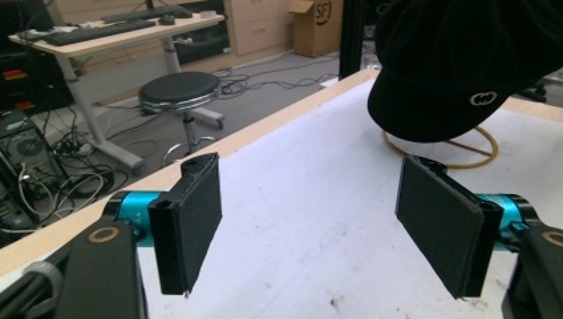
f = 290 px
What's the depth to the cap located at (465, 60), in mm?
Roughly 276 mm.
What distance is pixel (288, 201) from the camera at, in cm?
The depth is 34.0 cm.
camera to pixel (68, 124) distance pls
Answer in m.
It's roughly 1.872 m from the lens.
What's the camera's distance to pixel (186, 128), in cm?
It's 122.4 cm away.
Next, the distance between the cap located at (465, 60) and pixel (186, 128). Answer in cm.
It's about 111.3 cm.
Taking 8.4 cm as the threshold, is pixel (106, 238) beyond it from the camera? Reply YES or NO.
NO
